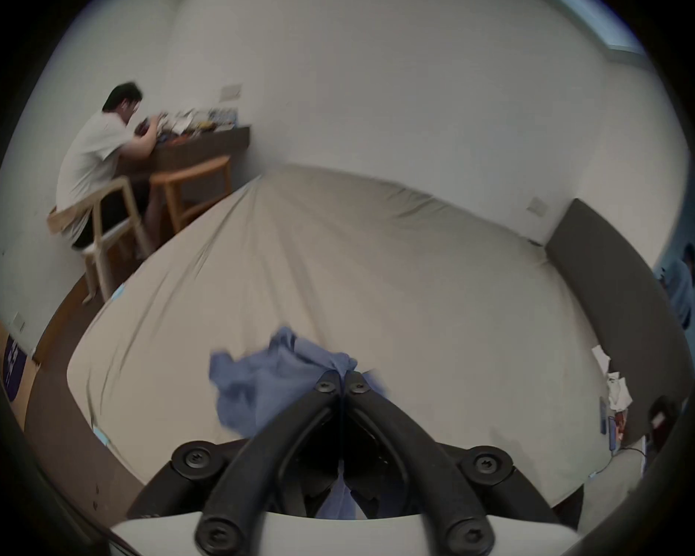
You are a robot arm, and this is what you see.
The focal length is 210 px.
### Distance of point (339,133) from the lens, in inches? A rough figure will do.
41

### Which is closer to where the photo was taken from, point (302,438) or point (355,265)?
point (302,438)

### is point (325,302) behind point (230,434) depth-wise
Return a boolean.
True

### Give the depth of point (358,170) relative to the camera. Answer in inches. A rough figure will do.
46

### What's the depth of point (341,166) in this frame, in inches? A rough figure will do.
46

